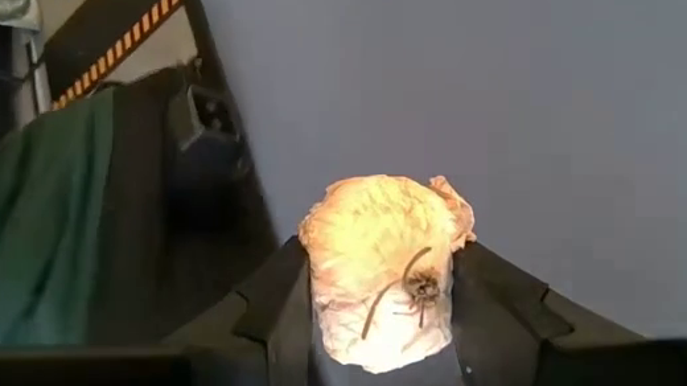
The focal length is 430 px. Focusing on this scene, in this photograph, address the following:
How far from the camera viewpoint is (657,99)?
0.24 m

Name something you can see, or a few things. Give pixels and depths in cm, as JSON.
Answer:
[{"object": "garlic bulb", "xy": [382, 271], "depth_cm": 9.6}]

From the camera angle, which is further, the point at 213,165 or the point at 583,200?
the point at 213,165

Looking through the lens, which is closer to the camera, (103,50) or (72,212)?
(72,212)

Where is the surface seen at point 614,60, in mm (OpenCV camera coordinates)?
(158, -77, 249)

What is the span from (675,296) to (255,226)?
0.28 meters

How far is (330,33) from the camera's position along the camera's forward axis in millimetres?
341

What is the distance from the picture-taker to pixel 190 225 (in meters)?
0.52

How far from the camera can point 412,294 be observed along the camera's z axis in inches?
3.83

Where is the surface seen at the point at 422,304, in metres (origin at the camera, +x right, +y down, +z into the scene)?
(0.018, 0.025, 0.098)

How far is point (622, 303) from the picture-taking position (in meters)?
0.24

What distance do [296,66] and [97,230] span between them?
1.099 feet

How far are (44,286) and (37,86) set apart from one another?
2.30 metres

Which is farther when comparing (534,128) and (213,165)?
(213,165)

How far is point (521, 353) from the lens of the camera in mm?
70

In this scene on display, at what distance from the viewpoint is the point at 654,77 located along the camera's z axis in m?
0.24

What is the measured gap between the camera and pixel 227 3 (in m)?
0.40

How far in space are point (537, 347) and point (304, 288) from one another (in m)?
0.04
